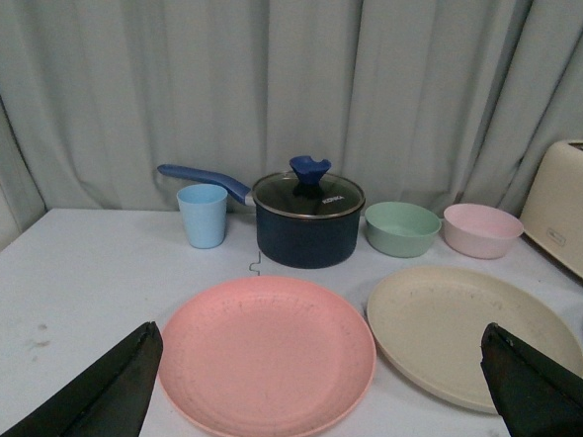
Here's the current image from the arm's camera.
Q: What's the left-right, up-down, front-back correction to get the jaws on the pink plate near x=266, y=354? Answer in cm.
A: Left: 2.1 centimeters, down: 25.3 centimeters, forward: 23.6 centimeters
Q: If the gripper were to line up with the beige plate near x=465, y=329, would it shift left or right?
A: Right
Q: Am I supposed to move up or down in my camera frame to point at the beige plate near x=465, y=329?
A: Down
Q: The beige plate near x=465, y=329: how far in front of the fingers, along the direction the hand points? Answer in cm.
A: 27.1 centimeters
